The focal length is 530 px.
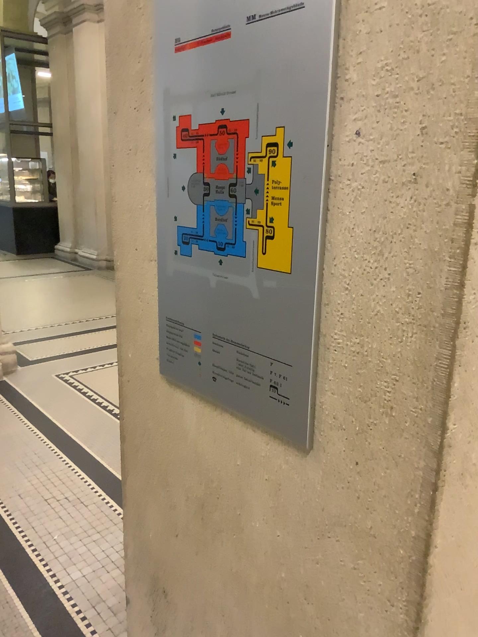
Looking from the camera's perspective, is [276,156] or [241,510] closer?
[276,156]

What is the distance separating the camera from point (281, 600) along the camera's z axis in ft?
3.11

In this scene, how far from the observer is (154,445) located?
122 centimetres

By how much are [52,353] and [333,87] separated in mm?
4454

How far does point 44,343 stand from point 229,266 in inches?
173

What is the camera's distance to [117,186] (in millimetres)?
1176

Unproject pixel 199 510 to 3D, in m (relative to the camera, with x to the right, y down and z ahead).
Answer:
(-0.08, 0.42, 1.12)

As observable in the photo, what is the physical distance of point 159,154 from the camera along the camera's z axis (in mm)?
1014

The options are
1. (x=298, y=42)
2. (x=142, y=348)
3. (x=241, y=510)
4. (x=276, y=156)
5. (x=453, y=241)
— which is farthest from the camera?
(x=142, y=348)

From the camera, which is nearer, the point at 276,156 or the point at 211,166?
the point at 276,156

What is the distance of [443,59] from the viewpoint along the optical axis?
23.1 inches

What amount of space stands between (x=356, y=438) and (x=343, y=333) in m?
0.15

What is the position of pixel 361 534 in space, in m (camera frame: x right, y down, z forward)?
(0.18, 0.33, 0.78)

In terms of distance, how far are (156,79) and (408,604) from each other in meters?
0.95

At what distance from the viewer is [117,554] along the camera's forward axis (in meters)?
2.25

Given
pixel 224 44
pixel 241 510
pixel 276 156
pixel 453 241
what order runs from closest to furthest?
pixel 453 241, pixel 276 156, pixel 224 44, pixel 241 510

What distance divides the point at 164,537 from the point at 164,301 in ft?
1.91

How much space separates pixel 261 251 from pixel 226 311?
141mm

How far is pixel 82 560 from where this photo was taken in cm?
223

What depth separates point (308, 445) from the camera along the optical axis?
0.84 meters

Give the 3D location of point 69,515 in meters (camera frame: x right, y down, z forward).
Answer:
(-0.80, 0.97, 2.53)

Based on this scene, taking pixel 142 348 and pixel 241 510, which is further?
pixel 142 348

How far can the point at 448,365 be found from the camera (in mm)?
645
